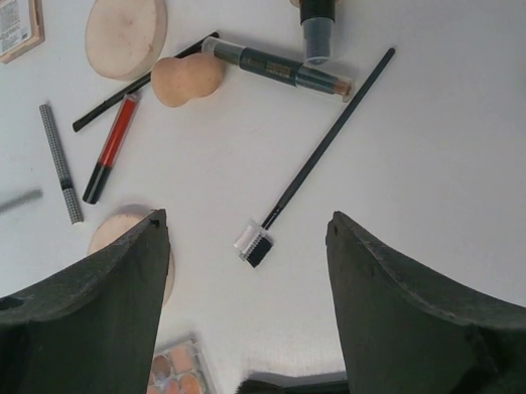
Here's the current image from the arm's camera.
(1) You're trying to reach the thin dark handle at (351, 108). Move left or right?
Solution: right
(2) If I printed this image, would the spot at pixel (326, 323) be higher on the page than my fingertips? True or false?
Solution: false
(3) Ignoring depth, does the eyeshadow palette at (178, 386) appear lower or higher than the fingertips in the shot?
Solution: lower
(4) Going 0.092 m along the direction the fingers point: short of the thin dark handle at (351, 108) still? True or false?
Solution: true
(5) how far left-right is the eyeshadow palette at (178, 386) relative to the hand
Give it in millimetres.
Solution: left 56 mm
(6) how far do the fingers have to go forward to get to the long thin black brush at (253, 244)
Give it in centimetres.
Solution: 7.4 cm
